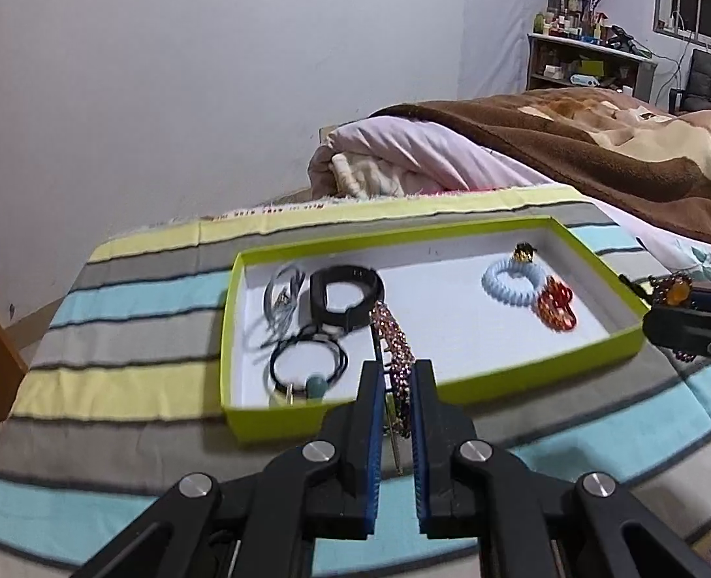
(1) Need depth of pixel (347, 475) from the camera. Use cm. No need to be exact.
Solution: Approximately 7 cm.
(2) Which of these is closer to the viewer: pixel (160, 25) or pixel (108, 449)?
Solution: Pixel (108, 449).
(3) Can you tell if pixel (102, 128) is closer to the camera than pixel (471, 252)?
Solution: No.
(4) Which is the closer of the two, pixel (437, 112) or pixel (640, 111)?
Solution: Pixel (437, 112).
